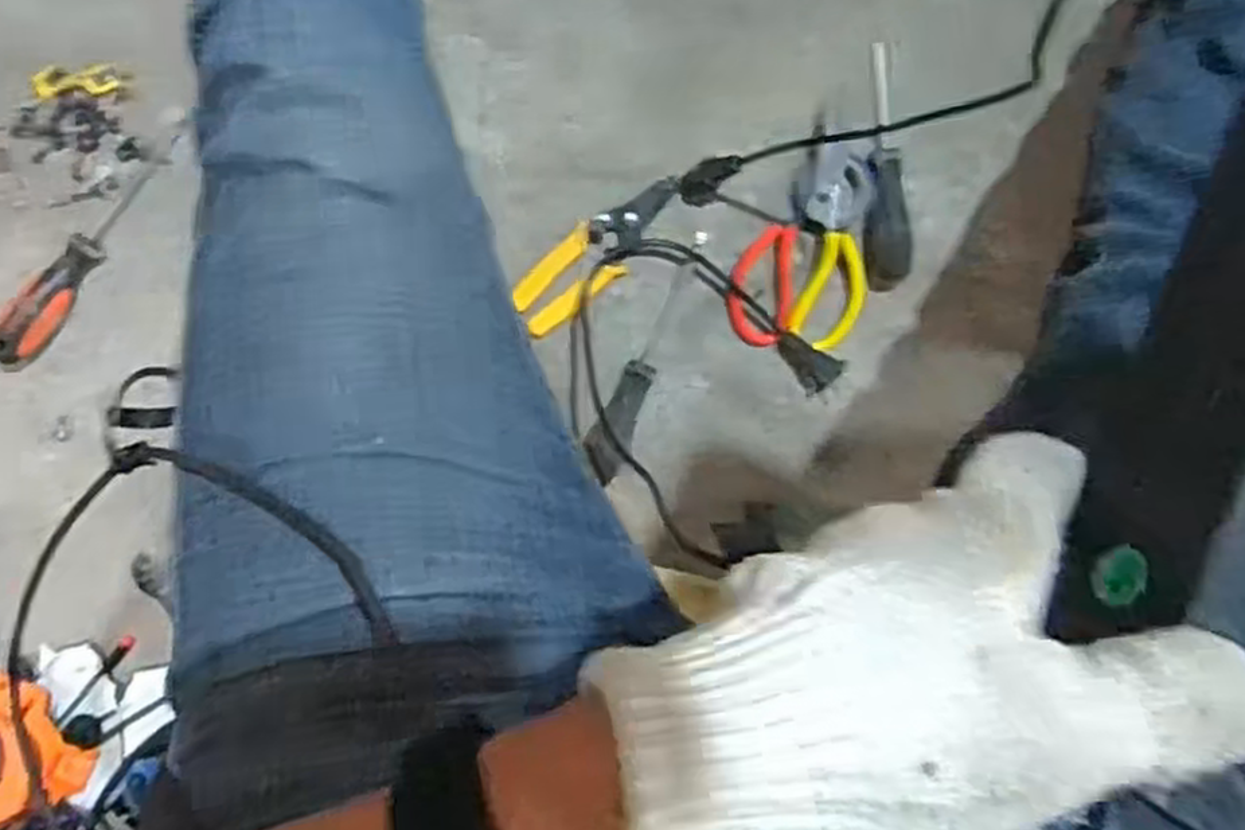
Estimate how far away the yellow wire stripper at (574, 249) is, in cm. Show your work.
Edges: (525, 324), (673, 177)
Physical size: about 16.4 cm
Size in pixels = sqrt((673 - 525)^2 + (324 - 177)^2) = 209 px
Focal length: about 1010 px
Depth = focal length * physical size / size in pixels = 1010 * 16.4 / 209 = 79.3 cm
